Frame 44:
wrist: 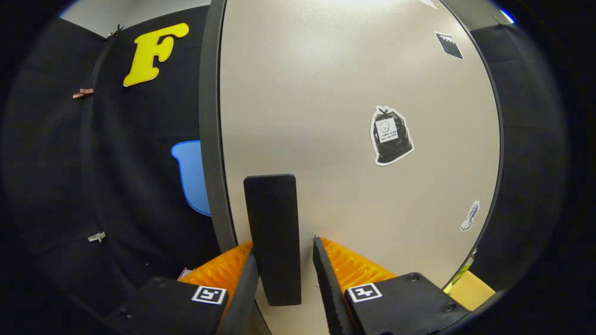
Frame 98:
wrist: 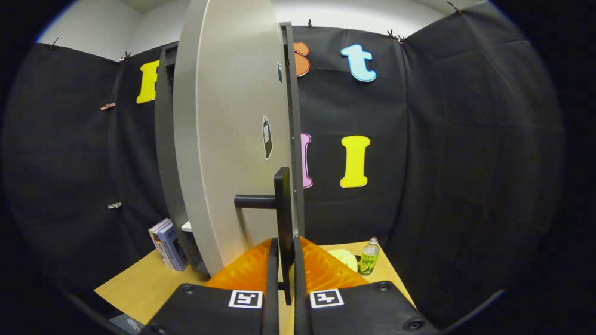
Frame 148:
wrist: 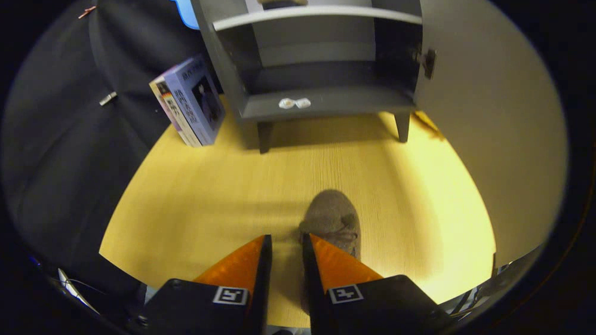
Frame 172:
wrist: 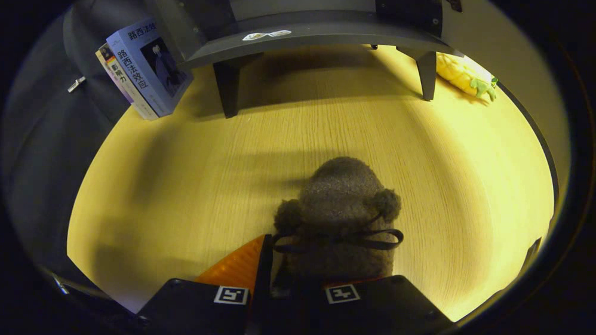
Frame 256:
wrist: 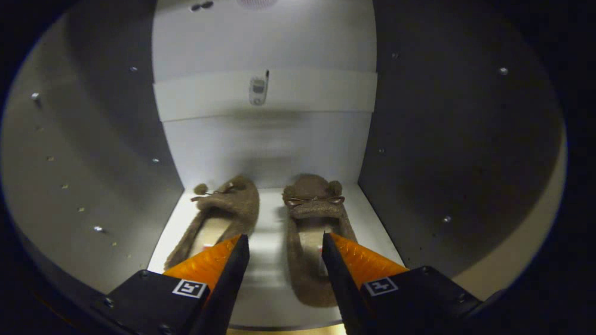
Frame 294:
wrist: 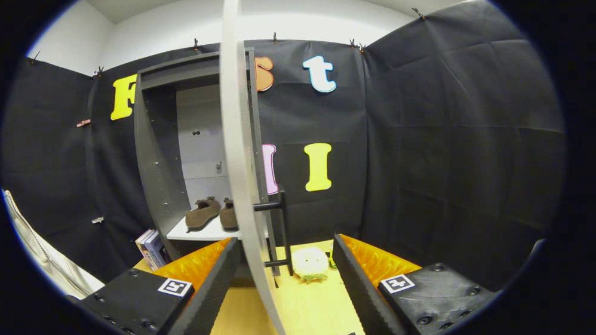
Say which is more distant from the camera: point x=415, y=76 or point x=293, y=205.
point x=293, y=205

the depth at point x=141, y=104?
roughly 42.0 centimetres

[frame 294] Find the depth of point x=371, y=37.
roughly 104.3 centimetres

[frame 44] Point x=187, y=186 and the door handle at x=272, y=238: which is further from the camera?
point x=187, y=186

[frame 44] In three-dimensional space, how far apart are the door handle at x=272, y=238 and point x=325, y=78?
roughly 13.8 centimetres

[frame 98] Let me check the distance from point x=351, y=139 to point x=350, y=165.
roughly 14.9 centimetres

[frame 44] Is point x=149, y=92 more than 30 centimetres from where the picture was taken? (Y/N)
Y

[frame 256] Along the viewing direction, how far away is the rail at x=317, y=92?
roughly 26.0 centimetres

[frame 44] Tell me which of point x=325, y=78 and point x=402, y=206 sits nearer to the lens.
point x=325, y=78

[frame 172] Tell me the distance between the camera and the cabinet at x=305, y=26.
roughly 17.0 centimetres

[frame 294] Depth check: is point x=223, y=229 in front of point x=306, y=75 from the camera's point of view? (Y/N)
Y

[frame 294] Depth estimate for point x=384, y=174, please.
roughly 103.0 centimetres

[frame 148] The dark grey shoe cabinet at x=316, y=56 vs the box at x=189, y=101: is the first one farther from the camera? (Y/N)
Y

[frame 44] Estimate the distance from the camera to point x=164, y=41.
roughly 48.0 centimetres

